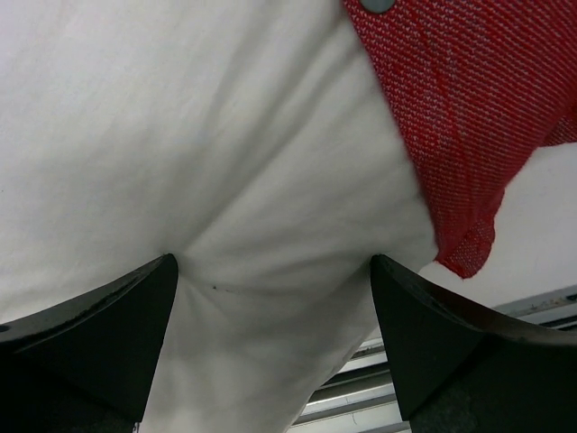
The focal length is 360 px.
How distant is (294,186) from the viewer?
0.14 meters

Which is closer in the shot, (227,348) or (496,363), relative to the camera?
(496,363)

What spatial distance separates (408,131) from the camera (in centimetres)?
13.4

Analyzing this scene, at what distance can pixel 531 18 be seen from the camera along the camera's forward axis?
0.12m

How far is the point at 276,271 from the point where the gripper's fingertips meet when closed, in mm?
5

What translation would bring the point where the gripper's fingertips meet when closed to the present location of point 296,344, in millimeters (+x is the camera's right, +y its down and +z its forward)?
(10, 42, 19)

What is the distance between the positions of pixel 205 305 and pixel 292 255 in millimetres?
47

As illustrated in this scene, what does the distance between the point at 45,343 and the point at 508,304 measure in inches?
12.48

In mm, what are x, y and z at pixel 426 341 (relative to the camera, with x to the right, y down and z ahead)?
(36, 31, 91)

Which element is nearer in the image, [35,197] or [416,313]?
[416,313]

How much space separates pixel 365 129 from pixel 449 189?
0.141 feet

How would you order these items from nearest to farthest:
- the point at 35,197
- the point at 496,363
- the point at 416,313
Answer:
the point at 496,363 → the point at 416,313 → the point at 35,197

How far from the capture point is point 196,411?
0.17 m

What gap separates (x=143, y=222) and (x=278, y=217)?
54 millimetres

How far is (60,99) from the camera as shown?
0.408 feet

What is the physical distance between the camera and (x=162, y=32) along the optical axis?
0.12 metres

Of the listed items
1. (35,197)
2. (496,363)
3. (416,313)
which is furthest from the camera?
(35,197)

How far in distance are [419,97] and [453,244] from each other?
70 millimetres

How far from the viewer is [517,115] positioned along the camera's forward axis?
0.14 metres

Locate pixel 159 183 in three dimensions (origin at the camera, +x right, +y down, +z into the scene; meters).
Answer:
(-0.049, -0.014, 0.135)

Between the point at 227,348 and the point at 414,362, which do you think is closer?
the point at 414,362

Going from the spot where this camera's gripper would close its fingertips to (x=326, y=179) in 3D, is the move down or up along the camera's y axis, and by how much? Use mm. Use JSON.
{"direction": "up", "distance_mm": 33}

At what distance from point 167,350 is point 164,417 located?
1.45 inches

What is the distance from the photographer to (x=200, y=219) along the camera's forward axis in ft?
0.47

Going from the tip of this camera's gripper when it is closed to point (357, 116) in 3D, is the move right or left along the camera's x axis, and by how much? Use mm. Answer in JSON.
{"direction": "right", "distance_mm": 32}

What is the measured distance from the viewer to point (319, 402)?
0.32 m

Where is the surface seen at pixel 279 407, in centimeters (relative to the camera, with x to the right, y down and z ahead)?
(-0.3, 9.5, 17.9)
